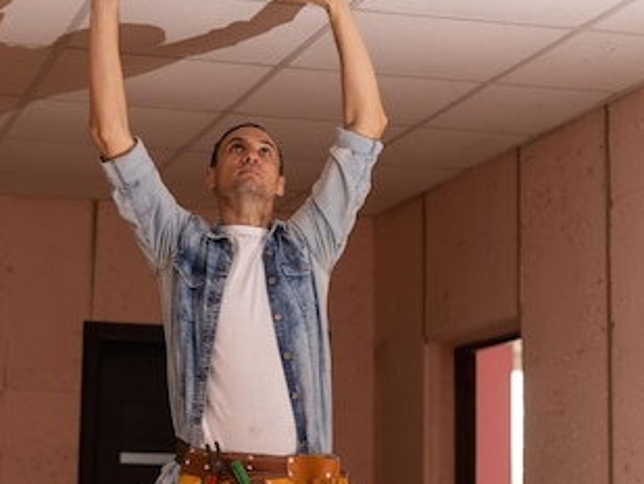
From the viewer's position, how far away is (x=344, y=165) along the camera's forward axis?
11.6ft

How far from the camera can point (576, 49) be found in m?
5.26

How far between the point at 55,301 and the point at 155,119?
5.62ft

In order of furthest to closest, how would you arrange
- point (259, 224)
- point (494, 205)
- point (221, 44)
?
point (494, 205), point (221, 44), point (259, 224)

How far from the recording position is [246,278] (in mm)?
3350

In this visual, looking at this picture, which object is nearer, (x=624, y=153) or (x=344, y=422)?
(x=624, y=153)

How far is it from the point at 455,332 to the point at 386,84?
5.64 feet

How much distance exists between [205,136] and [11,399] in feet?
5.82

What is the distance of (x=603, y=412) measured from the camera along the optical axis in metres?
5.87

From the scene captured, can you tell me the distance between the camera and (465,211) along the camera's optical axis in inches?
277

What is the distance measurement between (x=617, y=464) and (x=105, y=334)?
2767 mm

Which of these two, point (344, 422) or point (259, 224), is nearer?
point (259, 224)

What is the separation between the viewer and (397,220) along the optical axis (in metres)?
7.84

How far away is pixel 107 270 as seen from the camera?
7754 mm

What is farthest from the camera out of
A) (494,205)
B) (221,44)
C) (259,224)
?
(494,205)

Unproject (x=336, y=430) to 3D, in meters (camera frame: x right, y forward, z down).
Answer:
(0.07, 7.95, 0.87)

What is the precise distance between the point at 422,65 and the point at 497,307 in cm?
155

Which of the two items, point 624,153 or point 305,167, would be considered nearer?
point 624,153

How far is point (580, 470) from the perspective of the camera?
6.03 meters

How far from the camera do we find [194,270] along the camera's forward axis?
3.38 metres

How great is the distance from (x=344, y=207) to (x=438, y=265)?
3.83 meters

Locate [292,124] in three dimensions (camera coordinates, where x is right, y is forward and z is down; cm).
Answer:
(-11, 627, -43)

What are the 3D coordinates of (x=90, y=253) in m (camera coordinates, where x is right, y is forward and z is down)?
(-1.04, 7.75, 0.05)
